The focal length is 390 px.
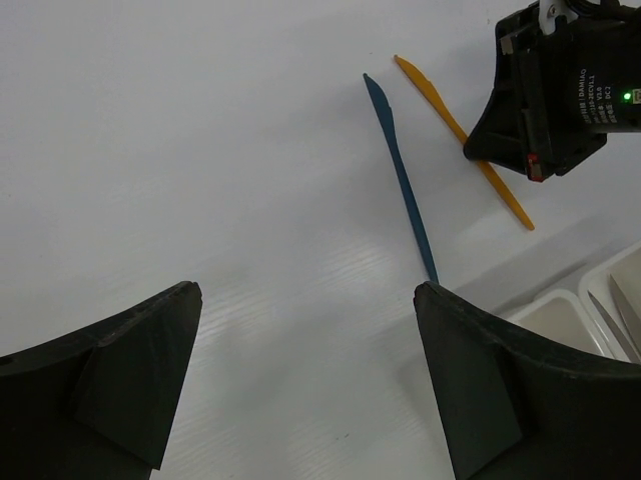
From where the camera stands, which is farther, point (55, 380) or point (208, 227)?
point (208, 227)

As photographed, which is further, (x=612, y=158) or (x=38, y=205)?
(x=612, y=158)

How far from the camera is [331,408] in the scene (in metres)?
0.268

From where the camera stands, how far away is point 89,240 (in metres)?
0.270

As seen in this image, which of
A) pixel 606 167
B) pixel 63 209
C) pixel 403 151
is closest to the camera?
pixel 63 209

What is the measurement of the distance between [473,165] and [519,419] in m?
0.289

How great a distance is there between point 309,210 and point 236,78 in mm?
125

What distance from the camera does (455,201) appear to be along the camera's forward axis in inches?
12.54

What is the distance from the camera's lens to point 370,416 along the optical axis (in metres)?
0.270

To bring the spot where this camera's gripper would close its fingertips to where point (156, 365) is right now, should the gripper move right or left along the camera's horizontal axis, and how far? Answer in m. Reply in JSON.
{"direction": "left", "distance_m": 0.042}

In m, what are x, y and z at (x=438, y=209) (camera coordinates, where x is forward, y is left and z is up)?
(0.315, -0.092, 0.029)

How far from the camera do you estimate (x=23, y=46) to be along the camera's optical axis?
295 millimetres

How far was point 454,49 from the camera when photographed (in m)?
0.354

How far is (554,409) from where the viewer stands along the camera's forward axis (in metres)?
0.062

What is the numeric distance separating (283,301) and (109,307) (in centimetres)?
11.7

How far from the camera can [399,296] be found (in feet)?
0.962

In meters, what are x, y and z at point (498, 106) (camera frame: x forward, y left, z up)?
(0.266, -0.120, 0.095)

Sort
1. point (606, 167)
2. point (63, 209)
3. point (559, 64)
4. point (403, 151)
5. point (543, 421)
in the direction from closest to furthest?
point (543, 421) < point (559, 64) < point (63, 209) < point (403, 151) < point (606, 167)

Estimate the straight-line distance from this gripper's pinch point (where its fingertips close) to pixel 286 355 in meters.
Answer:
0.137

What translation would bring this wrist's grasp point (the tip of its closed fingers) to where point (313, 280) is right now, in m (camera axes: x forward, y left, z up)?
(0.137, 0.001, -0.009)

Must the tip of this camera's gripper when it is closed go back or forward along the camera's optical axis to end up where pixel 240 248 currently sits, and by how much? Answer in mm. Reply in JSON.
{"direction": "forward", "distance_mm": 134}

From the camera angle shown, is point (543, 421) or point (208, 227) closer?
point (543, 421)

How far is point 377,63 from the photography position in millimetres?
338

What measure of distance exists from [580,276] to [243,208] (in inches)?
9.56

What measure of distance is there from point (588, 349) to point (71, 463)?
0.281 m

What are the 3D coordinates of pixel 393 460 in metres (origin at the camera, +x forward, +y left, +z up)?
(0.266, -0.048, -0.147)

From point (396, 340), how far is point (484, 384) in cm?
20.0
